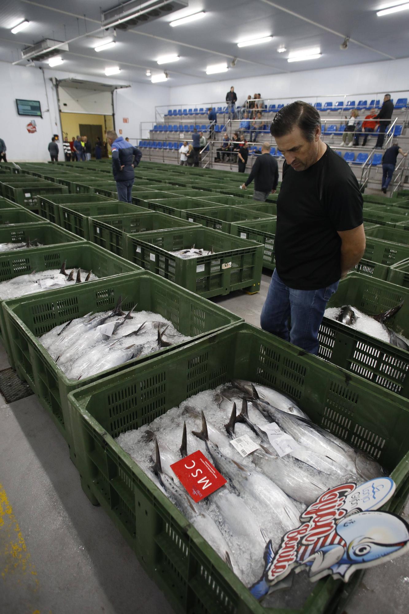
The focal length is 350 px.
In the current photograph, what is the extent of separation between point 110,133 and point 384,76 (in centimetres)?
1299

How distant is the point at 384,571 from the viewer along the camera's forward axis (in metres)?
1.56

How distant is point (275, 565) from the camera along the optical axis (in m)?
1.11

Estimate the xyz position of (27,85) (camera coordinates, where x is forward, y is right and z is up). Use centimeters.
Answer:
(1734, -872, 1089)

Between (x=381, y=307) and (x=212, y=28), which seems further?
(x=212, y=28)

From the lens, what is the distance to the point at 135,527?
4.64ft

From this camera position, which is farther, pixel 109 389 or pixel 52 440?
pixel 52 440

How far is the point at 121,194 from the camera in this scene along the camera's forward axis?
6.39m

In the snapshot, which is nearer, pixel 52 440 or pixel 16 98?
pixel 52 440

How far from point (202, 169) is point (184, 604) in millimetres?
13400

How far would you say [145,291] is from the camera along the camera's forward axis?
300 cm

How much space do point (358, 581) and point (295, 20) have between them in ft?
39.6

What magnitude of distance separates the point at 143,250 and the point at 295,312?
2316 millimetres

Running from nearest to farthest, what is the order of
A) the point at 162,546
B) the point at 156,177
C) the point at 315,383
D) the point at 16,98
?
the point at 162,546 < the point at 315,383 < the point at 156,177 < the point at 16,98

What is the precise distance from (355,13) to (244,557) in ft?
38.1

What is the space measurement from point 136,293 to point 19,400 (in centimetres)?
118

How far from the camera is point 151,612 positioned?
4.50 feet

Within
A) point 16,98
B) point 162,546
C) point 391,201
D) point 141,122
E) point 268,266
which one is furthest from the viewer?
point 141,122

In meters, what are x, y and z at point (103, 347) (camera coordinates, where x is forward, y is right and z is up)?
(2.36, -0.68, -0.27)

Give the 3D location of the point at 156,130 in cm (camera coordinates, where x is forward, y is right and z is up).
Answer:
(2116, -286, 1059)

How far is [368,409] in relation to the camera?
171cm

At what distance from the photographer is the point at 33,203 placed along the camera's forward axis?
6.48 m

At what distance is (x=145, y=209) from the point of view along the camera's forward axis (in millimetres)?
5500
